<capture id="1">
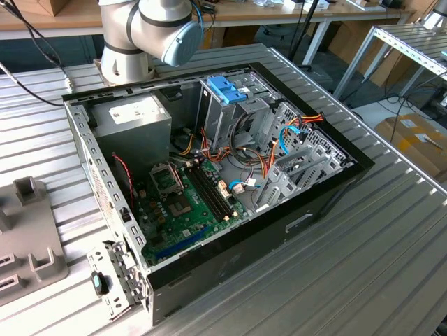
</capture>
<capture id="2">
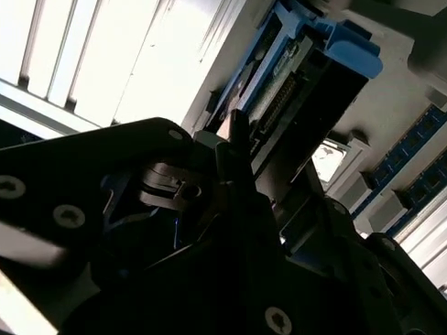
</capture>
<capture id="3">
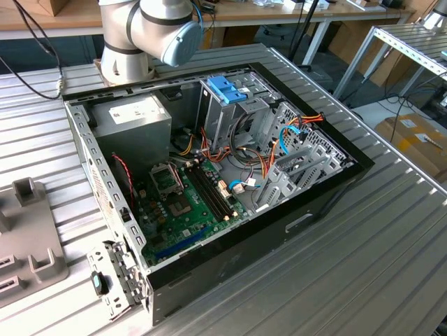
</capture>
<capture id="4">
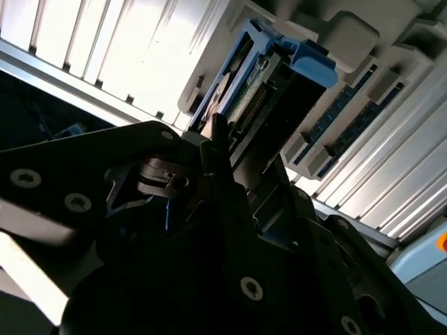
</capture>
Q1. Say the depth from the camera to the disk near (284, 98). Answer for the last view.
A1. ~12.1 cm

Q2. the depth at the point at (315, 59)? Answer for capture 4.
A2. ~11.2 cm

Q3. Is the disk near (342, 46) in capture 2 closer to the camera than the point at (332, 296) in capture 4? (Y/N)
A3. N

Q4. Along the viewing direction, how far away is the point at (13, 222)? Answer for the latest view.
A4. ~6.5 cm

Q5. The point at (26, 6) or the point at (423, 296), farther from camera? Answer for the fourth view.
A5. the point at (423, 296)

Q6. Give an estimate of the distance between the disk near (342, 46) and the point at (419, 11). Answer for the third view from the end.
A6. ~17.6 cm

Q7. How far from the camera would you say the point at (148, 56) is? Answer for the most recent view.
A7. ~33.5 cm

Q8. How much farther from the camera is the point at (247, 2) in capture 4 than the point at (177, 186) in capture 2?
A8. 15.7 cm

